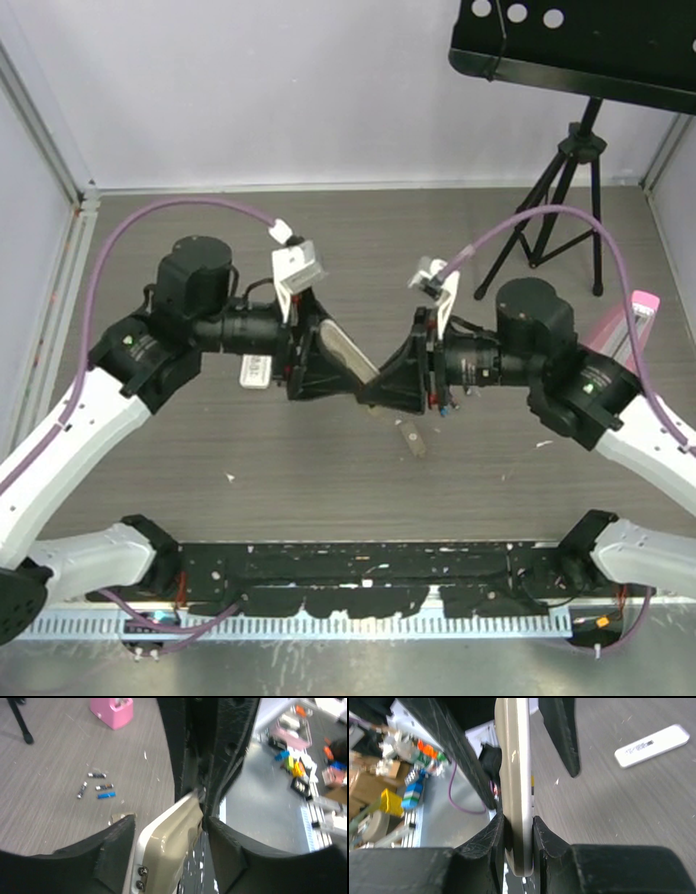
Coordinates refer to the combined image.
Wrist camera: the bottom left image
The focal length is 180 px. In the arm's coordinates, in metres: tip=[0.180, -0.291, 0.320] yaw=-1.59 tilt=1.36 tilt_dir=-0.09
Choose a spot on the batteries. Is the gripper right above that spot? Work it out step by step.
Batteries: at (98, 787)
Going straight down, the gripper lands at: (169, 818)
Error right in the image ≈ -0.100 m
Error up in the image ≈ 0.172 m
Image right, in the arm's axes = (cos(yaw), sin(yaw)) = (cos(-1.59), sin(-1.59)) = (-0.019, -1.000)
Image up, in the arm's axes = (-sin(yaw), cos(yaw)) = (1.000, -0.019)
Move = error right × image right + error up × image up = -0.100 × (-0.019, -1.000) + 0.172 × (1.000, -0.019) = (0.174, 0.097) m
New position = tip + move = (0.180, -0.291) + (0.174, 0.097) = (0.354, -0.194) m
Length of the move = √(0.174² + 0.097²) = 0.199 m
Lined up (within 0.02 m)? 0.199 ≥ 0.02, so no
